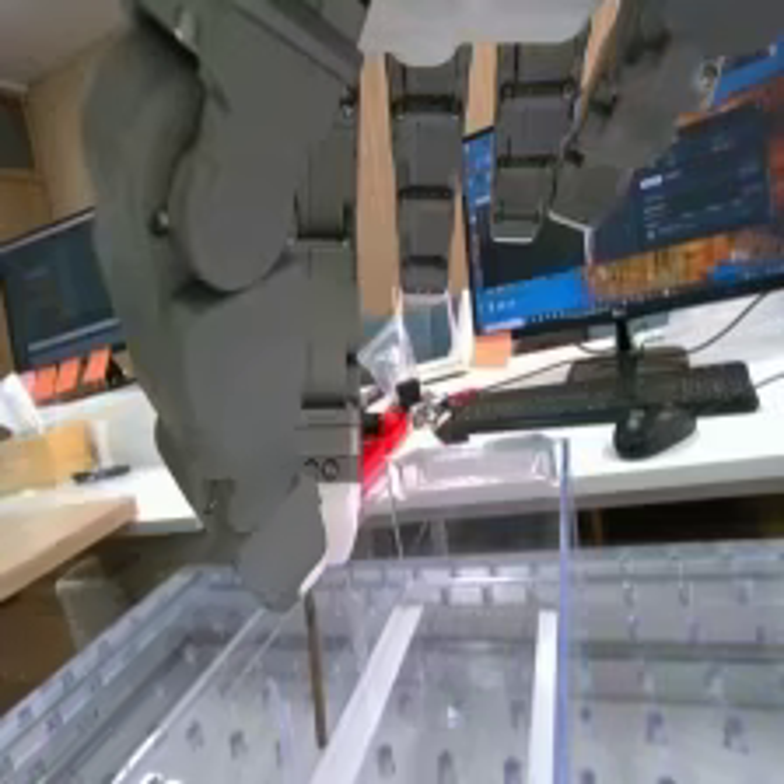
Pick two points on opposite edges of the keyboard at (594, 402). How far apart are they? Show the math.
True size ≈ 42.5 cm
Opposite edges: (451, 417), (750, 386)
Size in the image = √((750 − 451)² + (417 − 386)²) = 301 px
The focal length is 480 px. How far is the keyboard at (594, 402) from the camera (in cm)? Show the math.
Depth = focal length × true size ÷ size in the image = 480 × 42.5 ÷ 301 = 67.8 cm
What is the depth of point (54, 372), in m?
1.502
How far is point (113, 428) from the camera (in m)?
1.169
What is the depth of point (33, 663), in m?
1.879
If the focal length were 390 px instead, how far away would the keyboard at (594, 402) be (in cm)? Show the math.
Depth = focal length × true size ÷ size in the image = 390 × 42.5 ÷ 301 = 55.1 cm
